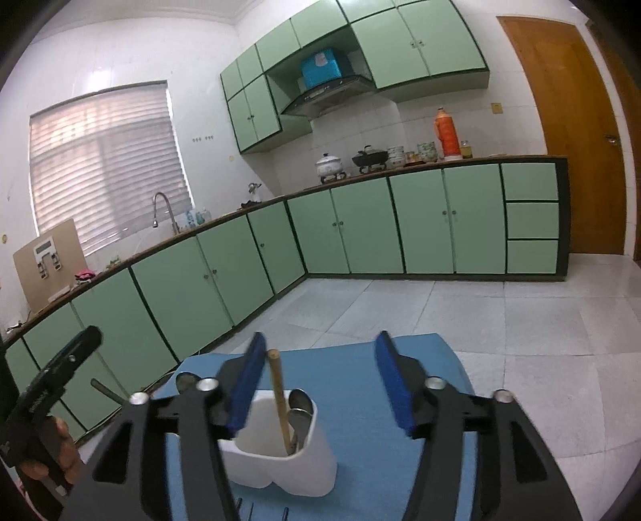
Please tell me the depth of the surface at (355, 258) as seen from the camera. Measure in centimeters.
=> 193.8 cm.
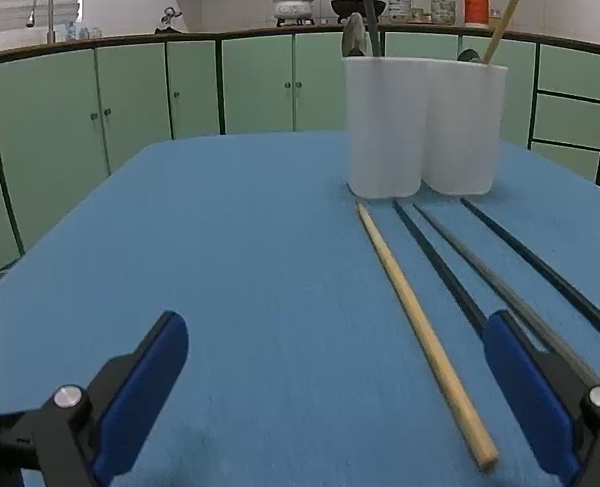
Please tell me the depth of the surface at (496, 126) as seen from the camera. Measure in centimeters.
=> 32.1 cm.
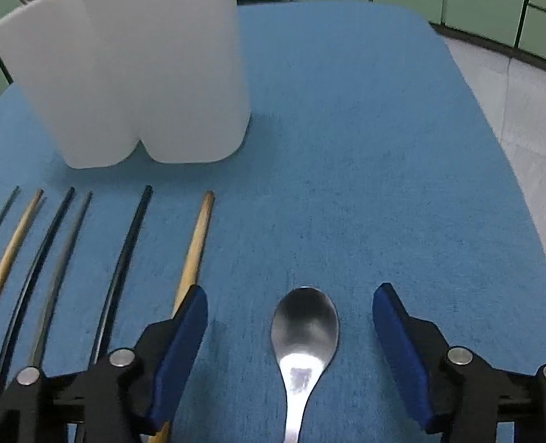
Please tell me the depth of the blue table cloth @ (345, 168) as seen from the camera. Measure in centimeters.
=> 18.4 cm.
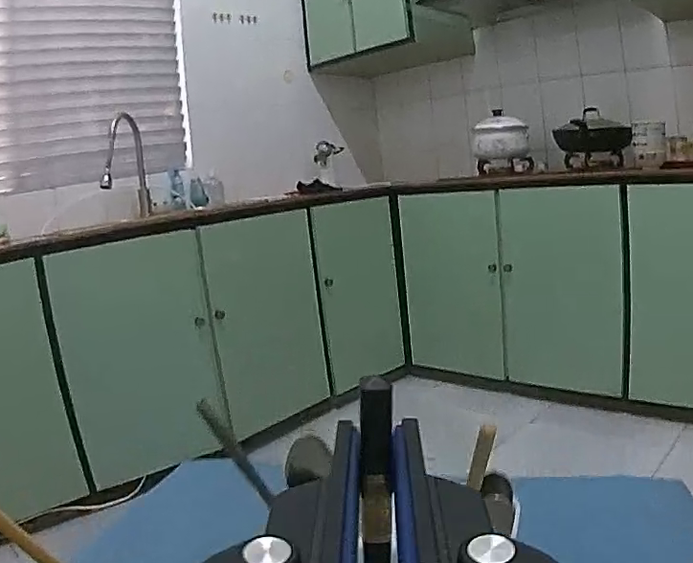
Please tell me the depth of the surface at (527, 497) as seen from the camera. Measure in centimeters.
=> 54.6 cm.
